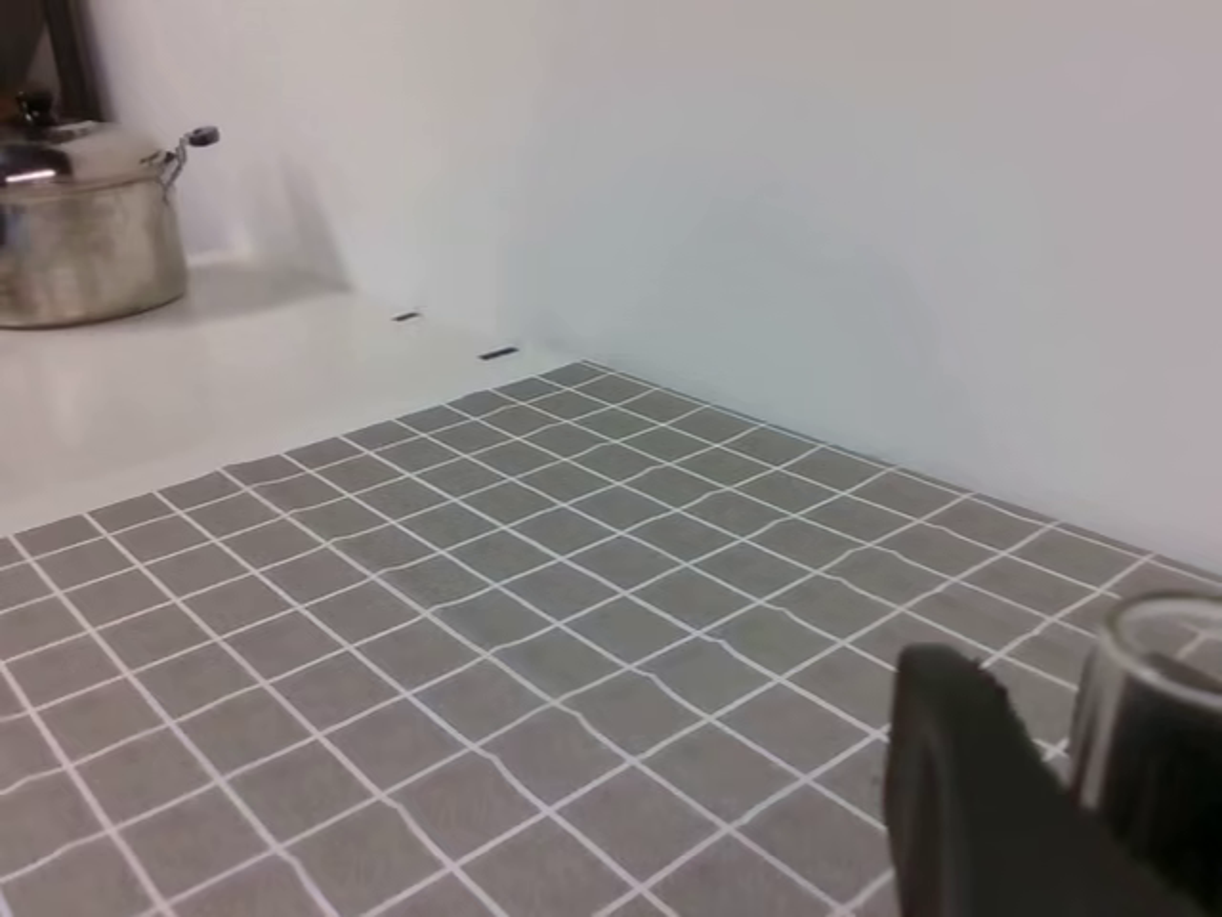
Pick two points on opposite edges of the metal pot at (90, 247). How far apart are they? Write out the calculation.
True size: about 19.7 cm
Edge pixels: (75, 322), (112, 125)
Apparent size = sqrt((112 - 75)^2 + (322 - 125)^2) = 200 px
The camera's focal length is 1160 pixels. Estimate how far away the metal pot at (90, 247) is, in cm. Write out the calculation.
Depth = focal length * true size / apparent size = 1160 * 19.7 / 200 = 114.3 cm
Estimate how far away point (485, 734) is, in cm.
43.6
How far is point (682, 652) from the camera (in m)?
0.48
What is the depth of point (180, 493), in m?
0.66
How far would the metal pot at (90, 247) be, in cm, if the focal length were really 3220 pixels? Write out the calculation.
Depth = focal length * true size / apparent size = 3220 * 19.7 / 200 = 317.2 cm
